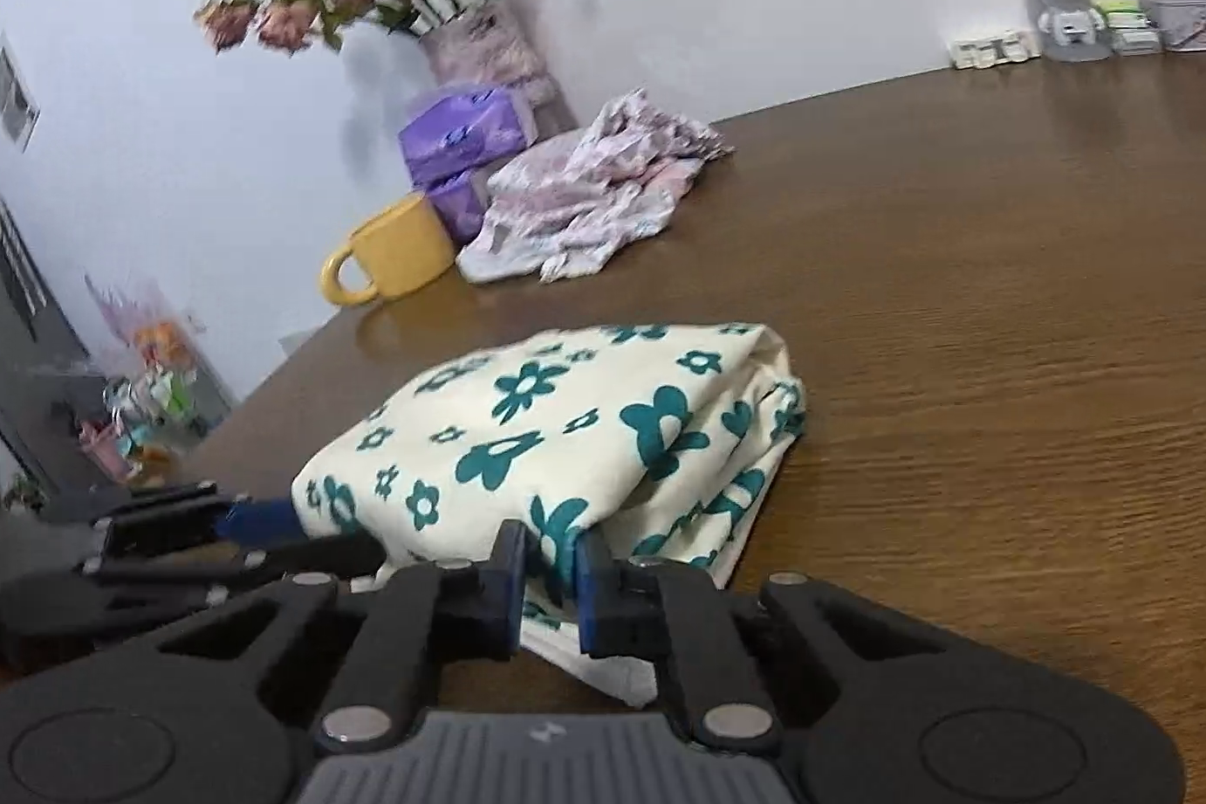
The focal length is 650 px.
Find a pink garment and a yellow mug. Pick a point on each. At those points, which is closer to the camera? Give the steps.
Pink garment: pixel (577, 195), depth ≈ 51.5 cm
Yellow mug: pixel (402, 247), depth ≈ 63.0 cm
Comparison: 51.5 < 63.0
Closer: pink garment
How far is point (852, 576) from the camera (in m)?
0.17
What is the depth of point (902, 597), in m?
0.16
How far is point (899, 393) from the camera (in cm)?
22.6
